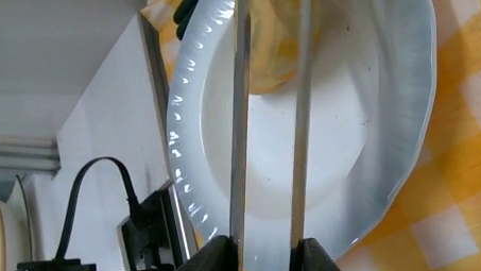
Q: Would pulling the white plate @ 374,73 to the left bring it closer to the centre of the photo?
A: Yes
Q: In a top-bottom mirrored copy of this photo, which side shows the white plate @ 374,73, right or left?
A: Right
